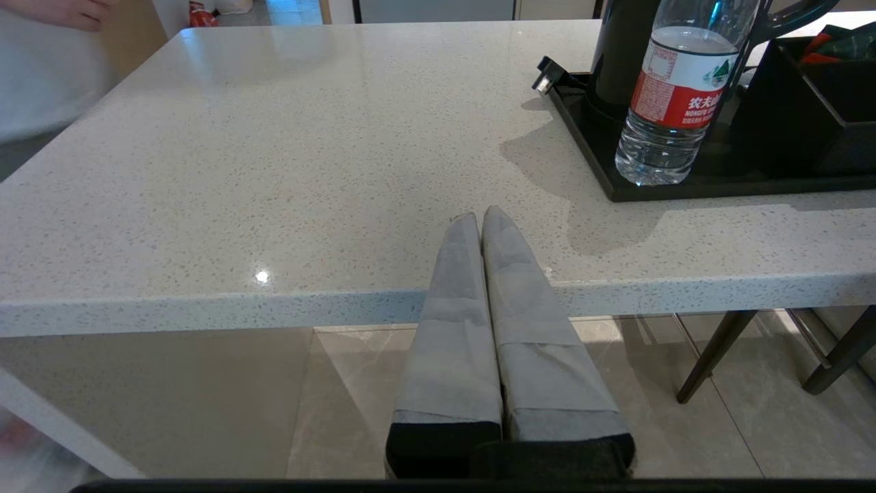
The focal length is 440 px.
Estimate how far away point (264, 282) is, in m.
0.316
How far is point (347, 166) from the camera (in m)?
0.421
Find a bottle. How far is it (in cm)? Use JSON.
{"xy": [701, 28], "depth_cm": 29.7}
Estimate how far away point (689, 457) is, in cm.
106.3
